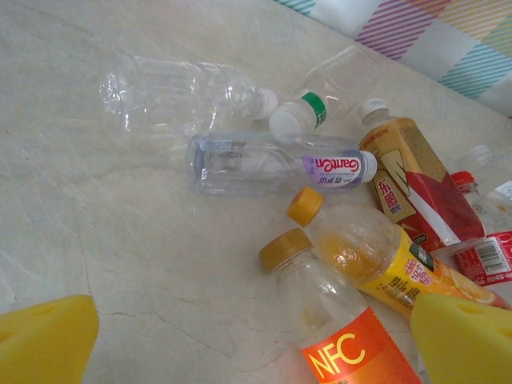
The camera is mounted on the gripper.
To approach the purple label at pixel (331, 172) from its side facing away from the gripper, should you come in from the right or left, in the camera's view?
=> Right
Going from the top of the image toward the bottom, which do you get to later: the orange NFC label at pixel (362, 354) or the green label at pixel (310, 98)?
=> The orange NFC label
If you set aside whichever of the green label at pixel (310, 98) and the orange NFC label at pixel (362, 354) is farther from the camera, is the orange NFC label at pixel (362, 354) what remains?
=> Yes
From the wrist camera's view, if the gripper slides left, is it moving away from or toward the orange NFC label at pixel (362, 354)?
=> Away from
